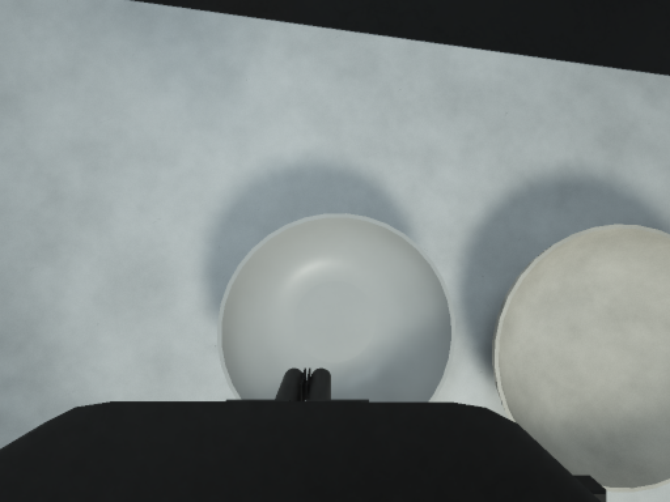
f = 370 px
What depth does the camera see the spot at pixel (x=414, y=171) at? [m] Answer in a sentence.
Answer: From where the picture was taken, the spot at pixel (x=414, y=171) is about 0.319 meters away.
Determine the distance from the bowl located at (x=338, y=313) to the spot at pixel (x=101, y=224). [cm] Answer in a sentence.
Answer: The actual distance between the bowl located at (x=338, y=313) and the spot at pixel (x=101, y=224) is close to 21.0 centimeters.
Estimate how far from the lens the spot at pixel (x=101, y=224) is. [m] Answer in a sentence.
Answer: The camera is separated from the spot at pixel (x=101, y=224) by 0.305 meters.
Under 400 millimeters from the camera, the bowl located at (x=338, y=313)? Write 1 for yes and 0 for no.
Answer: 1
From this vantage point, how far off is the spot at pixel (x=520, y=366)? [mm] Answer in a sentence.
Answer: Looking through the camera, the spot at pixel (x=520, y=366) is about 311 millimeters away.
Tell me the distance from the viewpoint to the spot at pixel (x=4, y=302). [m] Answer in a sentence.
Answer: The camera sees the spot at pixel (x=4, y=302) at a depth of 0.300 meters.
